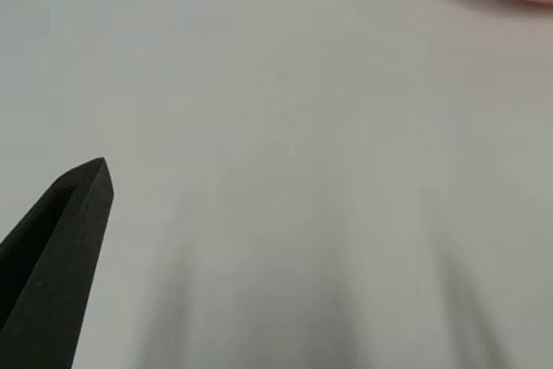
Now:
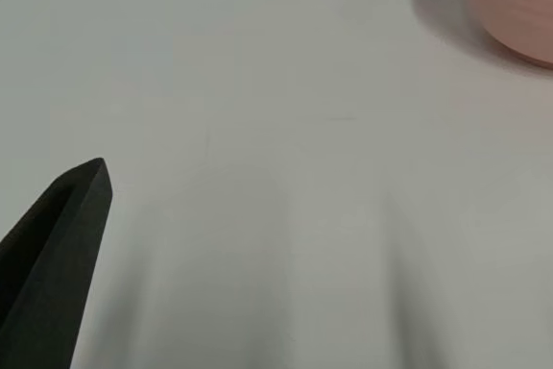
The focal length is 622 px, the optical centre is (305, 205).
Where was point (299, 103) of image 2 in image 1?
[305, 91]
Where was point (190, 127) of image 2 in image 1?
[202, 134]
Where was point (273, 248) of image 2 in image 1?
[297, 243]
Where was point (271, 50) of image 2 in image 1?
[271, 41]
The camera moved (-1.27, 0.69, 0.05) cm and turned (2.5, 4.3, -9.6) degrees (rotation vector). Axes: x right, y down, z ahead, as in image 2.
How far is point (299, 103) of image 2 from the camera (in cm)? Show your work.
Match in image 1: (305, 91)
Lens distortion: small
With the camera's turn undone = (305, 91) rotated by (-2.5, -4.3, 9.6) degrees = (275, 116)
Shift in x = 275 − 299 = -24 px
Pixels from centre = 275 − 305 = -30 px
Depth = (focal length × move right − pixels from centre × move ahead) ÷ shift = (622 × (-1.27) − (-30) × 0.05) ÷ (-24) = (-789.94 − (-1.5)) ÷ (-24) = -788.44 ÷ (-24) = 32.9 cm
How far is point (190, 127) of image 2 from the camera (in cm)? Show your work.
Match in image 1: (202, 134)
Lens distortion: small
With the camera's turn undone = (202, 134) rotated by (-2.5, -4.3, 9.6) degrees = (165, 140)
Shift in x = 165 − 190 = -25 px
Pixels from centre = 165 − 305 = -140 px
Depth = (focal length × move right − pixels from centre × move ahead) ÷ shift = (622 × (-1.27) − (-140) × 0.05) ÷ (-25) = (-789.94 − (-7)) ÷ (-25) = -782.94 ÷ (-25) = 31.3 cm
